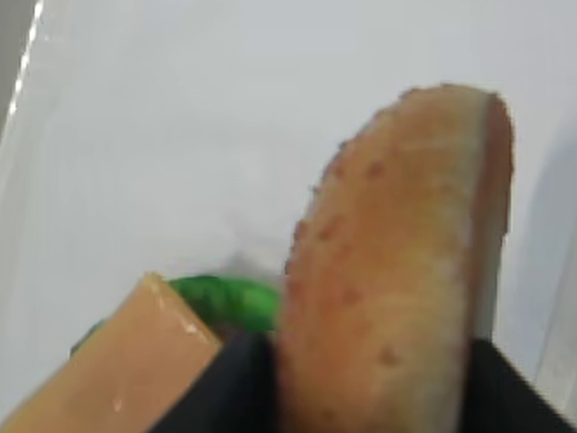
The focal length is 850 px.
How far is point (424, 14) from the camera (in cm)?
30.0
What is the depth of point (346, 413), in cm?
9.6
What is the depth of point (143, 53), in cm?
31.8
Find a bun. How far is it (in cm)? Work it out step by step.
Pixel: (393, 268)
Edge pixels: (278, 359), (462, 383)
Size in pixels = sqrt((462 - 278)^2 + (383 - 359)^2) = 186 px
Physical size: about 2.3 cm
Distance = focal length * physical size / size in pixels = 850 * 2.3 / 186 = 10.5 cm
